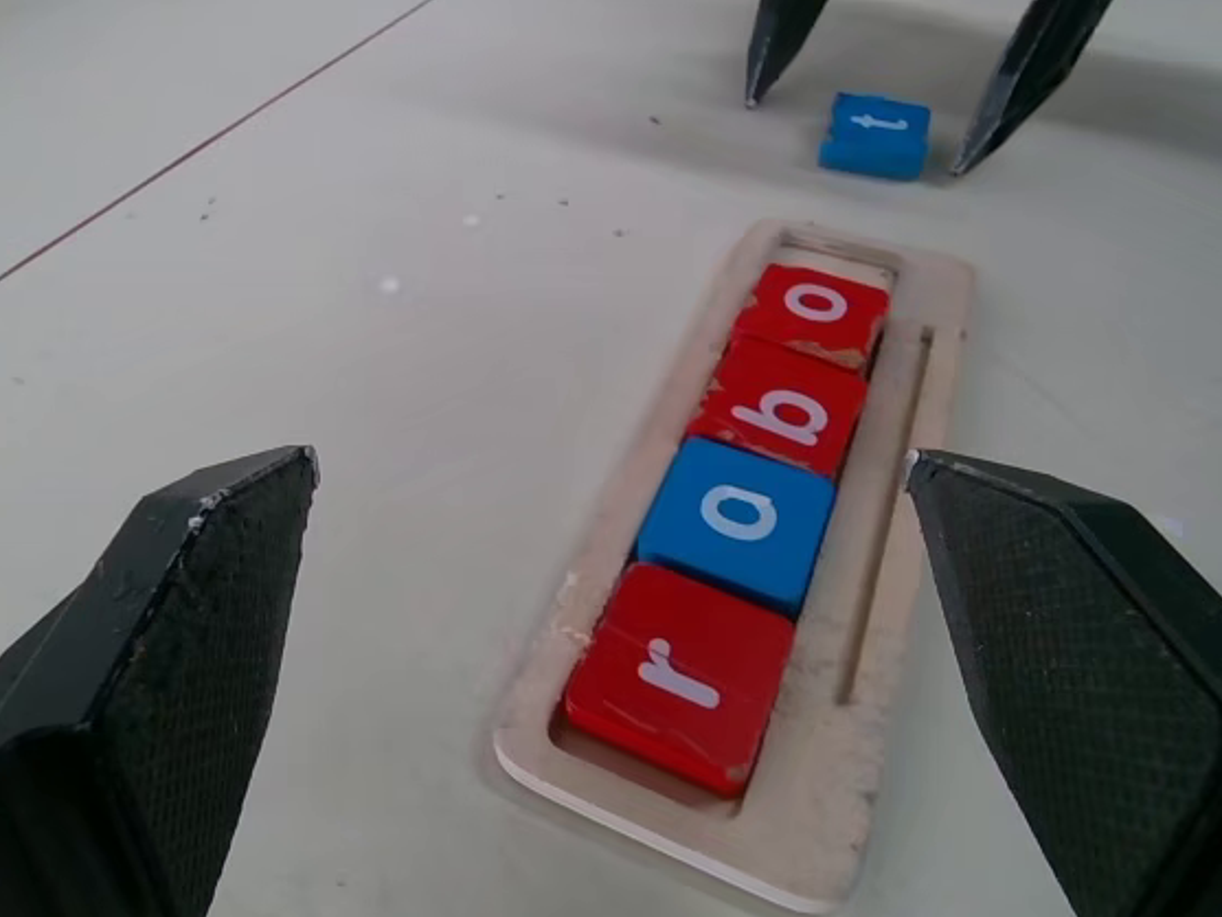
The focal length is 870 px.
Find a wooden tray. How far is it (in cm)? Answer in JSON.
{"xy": [788, 841], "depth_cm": 13.1}
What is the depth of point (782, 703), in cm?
14.6
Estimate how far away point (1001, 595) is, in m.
0.085
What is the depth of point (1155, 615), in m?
0.066
